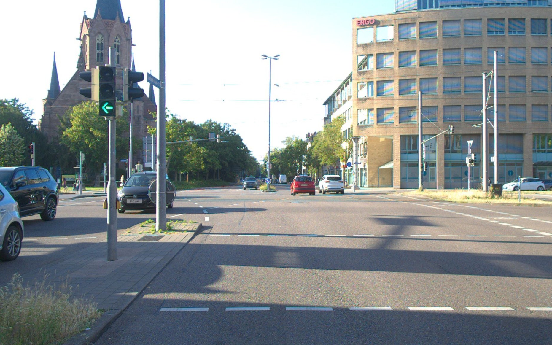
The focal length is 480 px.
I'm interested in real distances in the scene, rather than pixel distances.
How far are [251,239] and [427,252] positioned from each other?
3.90 metres

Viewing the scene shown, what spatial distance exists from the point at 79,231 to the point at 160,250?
492 cm

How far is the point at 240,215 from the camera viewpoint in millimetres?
16765

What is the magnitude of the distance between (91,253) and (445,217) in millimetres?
11501

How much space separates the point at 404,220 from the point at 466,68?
5272 centimetres

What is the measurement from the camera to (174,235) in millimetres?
11507

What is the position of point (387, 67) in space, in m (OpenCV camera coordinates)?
(14.94, -13.33, 63.92)

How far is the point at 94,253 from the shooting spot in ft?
29.6

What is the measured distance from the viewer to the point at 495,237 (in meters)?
11.4

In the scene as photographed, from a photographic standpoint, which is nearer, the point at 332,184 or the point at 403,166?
the point at 332,184

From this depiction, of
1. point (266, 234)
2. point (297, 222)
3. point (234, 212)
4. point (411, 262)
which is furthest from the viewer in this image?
point (234, 212)

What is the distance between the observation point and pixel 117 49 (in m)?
8.36

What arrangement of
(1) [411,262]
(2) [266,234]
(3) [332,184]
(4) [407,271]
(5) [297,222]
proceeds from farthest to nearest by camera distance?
(3) [332,184]
(5) [297,222]
(2) [266,234]
(1) [411,262]
(4) [407,271]

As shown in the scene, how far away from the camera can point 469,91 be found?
2426 inches

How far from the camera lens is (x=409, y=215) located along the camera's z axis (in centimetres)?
1651

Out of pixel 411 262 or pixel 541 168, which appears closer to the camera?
pixel 411 262

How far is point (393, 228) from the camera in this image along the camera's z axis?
42.0ft

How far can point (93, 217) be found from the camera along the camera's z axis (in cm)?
1718

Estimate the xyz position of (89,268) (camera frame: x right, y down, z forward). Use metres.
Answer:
(-2.98, 1.45, 7.66)

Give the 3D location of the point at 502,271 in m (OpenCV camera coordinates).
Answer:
(3.55, 1.49, 7.52)

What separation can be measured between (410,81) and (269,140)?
2204 cm

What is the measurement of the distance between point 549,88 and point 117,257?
6616cm

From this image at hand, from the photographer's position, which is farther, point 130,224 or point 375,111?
point 375,111
